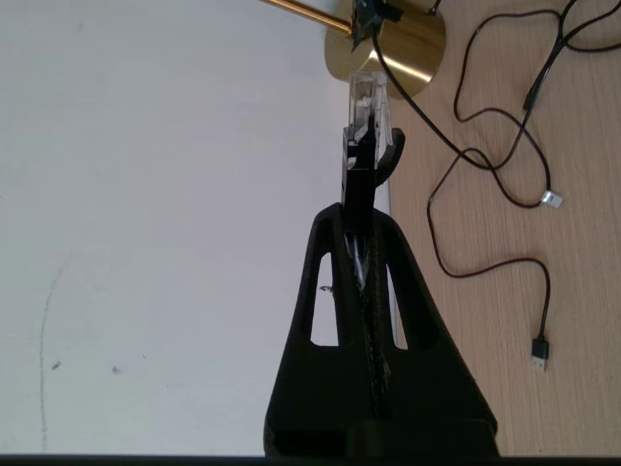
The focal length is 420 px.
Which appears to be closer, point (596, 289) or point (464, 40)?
point (596, 289)

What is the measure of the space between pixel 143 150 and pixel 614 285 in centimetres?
44.3

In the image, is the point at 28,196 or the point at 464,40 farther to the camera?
the point at 464,40

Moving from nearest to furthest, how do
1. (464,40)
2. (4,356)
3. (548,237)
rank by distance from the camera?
(4,356), (548,237), (464,40)

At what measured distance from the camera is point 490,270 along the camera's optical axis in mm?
452

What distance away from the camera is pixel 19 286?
0.345 m

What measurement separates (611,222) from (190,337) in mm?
393

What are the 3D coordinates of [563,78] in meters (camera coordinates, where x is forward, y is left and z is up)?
(0.406, -0.244, 0.150)

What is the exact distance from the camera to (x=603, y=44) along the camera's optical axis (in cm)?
37.7

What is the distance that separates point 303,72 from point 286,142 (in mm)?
103

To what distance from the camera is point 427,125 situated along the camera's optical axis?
554mm

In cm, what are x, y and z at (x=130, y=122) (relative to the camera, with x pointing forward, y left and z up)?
(41.7, 17.6, 10.9)

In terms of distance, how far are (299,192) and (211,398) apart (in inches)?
9.60

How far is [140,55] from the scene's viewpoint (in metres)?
0.434

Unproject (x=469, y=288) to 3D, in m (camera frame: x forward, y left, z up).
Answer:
(0.473, -0.178, -0.062)

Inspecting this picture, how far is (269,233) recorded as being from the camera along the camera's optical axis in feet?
1.556

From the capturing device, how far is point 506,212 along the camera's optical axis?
0.443 m

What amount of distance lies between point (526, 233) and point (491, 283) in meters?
0.064

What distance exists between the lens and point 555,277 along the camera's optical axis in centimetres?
39.2

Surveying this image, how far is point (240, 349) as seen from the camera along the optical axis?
1.415ft

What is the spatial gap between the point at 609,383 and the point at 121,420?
415 mm

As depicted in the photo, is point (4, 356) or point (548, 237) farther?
point (548, 237)

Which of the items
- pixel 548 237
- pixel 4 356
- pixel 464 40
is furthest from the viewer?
pixel 464 40
